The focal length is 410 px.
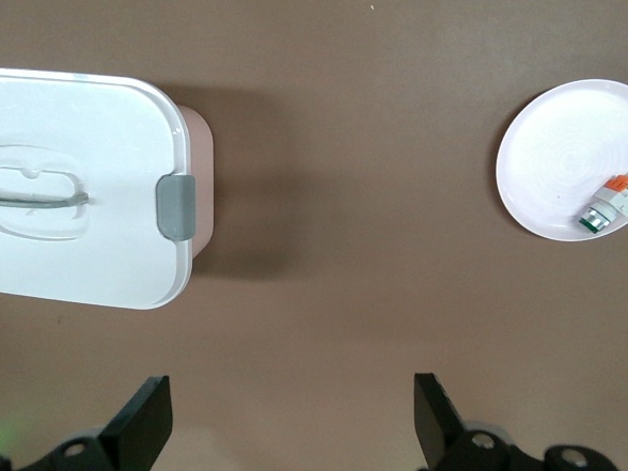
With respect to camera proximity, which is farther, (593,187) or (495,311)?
(495,311)

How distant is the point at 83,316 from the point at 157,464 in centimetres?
28.7

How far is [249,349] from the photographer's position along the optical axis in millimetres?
618

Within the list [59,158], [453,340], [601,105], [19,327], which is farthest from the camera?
[19,327]

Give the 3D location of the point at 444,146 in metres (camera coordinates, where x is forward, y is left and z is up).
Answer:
(0.500, -0.160, 0.108)

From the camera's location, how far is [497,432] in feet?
1.95

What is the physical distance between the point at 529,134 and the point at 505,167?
4.5 centimetres

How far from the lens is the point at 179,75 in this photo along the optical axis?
526 mm

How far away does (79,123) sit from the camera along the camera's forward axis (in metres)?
0.40

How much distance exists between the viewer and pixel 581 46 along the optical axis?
0.45m

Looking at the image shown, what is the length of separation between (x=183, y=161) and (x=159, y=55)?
21.2 centimetres

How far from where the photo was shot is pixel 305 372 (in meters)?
0.61

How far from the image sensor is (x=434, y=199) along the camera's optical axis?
519mm

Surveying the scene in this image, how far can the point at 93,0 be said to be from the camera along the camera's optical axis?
0.52 metres

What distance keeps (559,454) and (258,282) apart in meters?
0.51

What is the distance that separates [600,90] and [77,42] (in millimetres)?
640

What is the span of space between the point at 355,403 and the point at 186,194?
404 millimetres

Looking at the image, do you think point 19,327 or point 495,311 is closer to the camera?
point 495,311

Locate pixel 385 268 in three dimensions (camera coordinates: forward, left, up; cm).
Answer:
(55.3, -9.5, -4.4)

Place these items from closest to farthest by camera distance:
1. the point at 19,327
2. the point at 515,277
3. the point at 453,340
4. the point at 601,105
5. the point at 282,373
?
the point at 601,105 → the point at 515,277 → the point at 453,340 → the point at 282,373 → the point at 19,327

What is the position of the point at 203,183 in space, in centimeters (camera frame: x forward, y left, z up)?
(49.6, 13.2, 6.3)

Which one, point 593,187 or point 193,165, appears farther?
point 593,187

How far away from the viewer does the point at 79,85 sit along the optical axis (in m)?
0.39
